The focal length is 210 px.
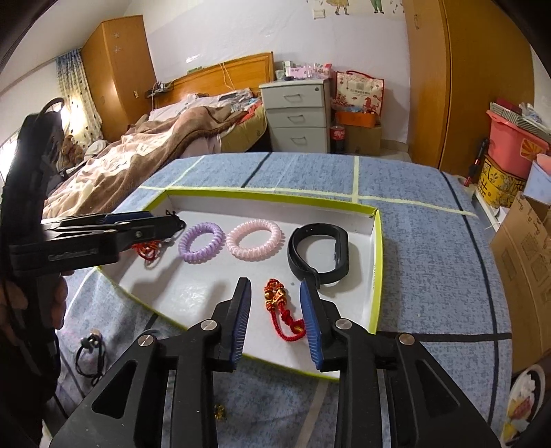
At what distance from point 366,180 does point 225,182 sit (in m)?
0.211

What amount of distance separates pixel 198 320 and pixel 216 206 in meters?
0.145

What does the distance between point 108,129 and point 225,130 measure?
2037 millimetres

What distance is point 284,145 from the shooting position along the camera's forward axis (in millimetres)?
1351

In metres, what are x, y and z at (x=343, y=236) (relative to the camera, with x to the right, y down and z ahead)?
(0.061, 0.004, 0.180)

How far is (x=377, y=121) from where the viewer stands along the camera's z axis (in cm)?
127.7

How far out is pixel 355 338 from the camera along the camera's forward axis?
0.220ft

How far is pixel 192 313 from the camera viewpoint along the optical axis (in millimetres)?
164

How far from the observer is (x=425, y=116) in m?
0.824

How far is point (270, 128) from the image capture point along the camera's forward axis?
128.5 centimetres

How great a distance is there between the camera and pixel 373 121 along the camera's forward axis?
1.232 meters

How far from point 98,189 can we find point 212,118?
2.597ft

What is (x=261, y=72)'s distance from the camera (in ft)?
4.349

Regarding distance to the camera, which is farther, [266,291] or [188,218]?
[188,218]

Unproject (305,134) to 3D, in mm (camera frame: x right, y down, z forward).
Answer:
(199, -618, 1250)

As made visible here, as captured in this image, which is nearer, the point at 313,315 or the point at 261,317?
the point at 313,315

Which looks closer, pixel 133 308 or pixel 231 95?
pixel 133 308
